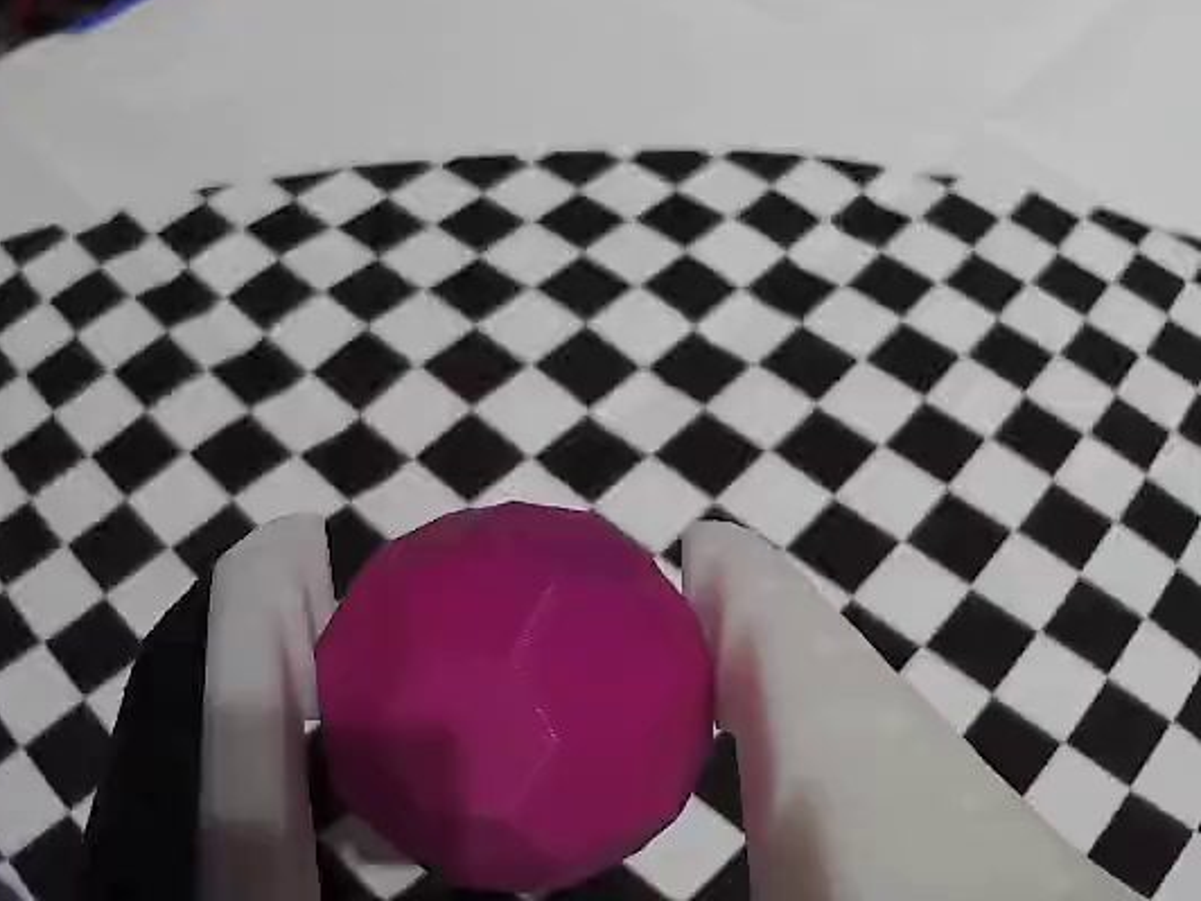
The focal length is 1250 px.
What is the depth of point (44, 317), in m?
0.340
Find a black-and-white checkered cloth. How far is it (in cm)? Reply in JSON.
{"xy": [926, 380], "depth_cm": 31.3}
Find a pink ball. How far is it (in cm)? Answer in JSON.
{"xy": [515, 676], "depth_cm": 9.2}
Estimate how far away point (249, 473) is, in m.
0.298
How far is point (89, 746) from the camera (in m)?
0.243
